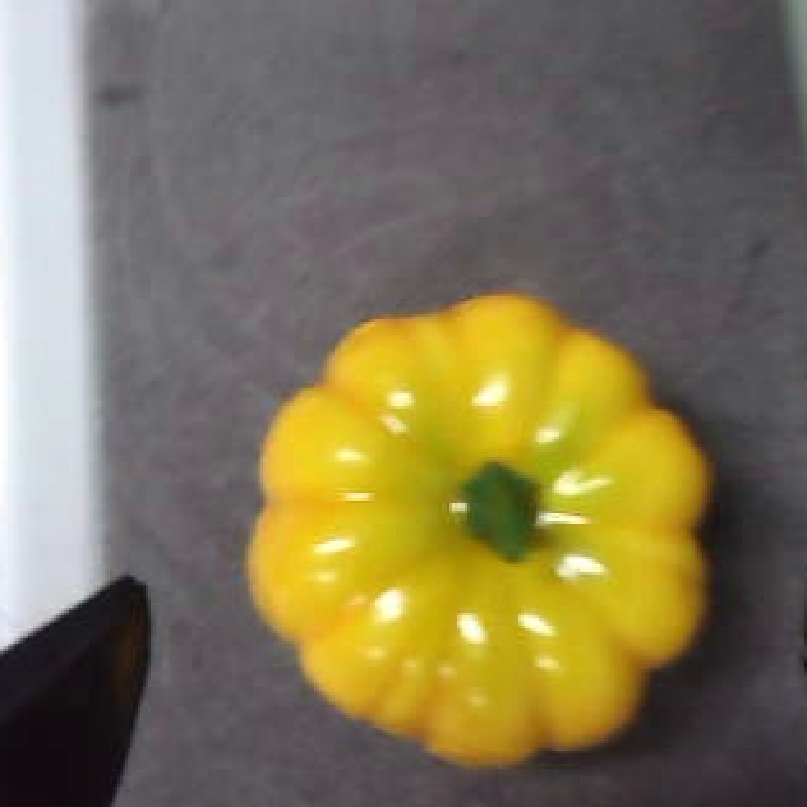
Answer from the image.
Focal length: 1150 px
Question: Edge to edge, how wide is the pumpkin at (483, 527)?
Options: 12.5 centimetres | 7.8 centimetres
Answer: 7.8 centimetres

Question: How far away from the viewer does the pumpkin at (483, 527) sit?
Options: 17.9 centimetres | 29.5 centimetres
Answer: 17.9 centimetres

